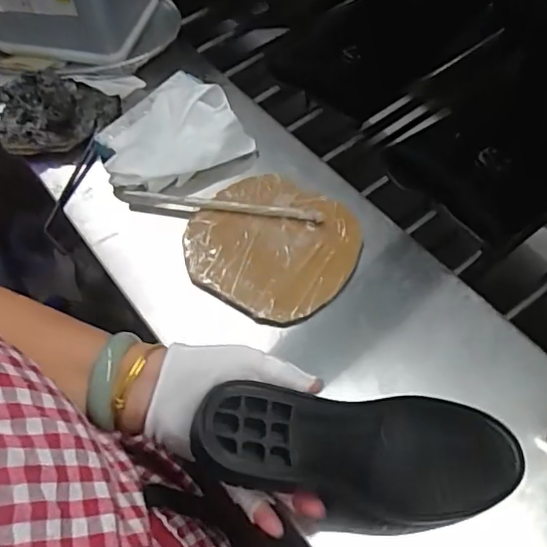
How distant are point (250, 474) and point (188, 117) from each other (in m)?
0.378

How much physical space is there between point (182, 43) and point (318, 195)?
1.026 ft

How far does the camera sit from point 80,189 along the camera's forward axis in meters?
0.584

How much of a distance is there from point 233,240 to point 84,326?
0.169 meters

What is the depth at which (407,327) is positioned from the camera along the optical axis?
499 millimetres

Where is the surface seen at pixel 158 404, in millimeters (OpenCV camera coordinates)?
(-77, 88, 389)

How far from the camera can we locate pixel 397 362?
492 mm

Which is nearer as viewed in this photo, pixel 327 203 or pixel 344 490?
pixel 344 490

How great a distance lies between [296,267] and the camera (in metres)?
0.520

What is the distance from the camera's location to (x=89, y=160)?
607 mm

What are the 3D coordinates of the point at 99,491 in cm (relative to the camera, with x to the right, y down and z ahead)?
(-8.9, 11.3, 30.0)

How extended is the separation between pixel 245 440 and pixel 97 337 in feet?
0.450

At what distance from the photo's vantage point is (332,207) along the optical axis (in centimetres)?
55.2

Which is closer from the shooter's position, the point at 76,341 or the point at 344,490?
the point at 344,490

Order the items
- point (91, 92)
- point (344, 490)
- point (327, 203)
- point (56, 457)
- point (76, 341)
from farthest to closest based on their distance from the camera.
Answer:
point (91, 92), point (327, 203), point (76, 341), point (344, 490), point (56, 457)

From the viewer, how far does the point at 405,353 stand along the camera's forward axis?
494 millimetres

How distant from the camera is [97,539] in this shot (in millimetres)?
286

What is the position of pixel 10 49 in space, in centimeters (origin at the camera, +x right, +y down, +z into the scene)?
(-31.8, -27.1, 69.5)

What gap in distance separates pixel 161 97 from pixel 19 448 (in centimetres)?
44.1

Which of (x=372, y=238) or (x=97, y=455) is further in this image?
(x=372, y=238)

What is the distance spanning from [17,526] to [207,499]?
32.4 cm

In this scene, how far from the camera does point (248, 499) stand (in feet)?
1.290

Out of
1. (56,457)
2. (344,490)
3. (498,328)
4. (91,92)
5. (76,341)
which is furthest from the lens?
(91,92)
